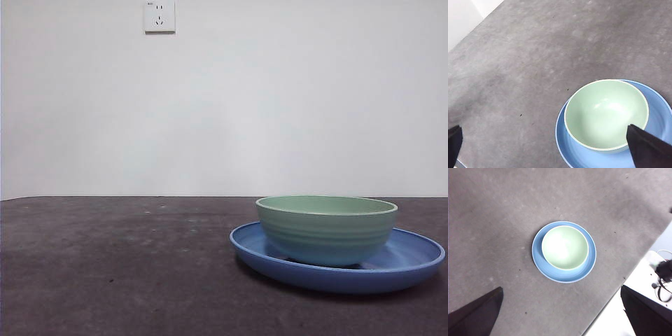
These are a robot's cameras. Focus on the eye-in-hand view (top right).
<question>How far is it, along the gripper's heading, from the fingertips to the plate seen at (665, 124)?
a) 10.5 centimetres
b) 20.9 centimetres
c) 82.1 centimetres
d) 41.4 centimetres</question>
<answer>b) 20.9 centimetres</answer>
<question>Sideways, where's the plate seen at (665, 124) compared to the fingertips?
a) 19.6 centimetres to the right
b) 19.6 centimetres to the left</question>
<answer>a) 19.6 centimetres to the right</answer>
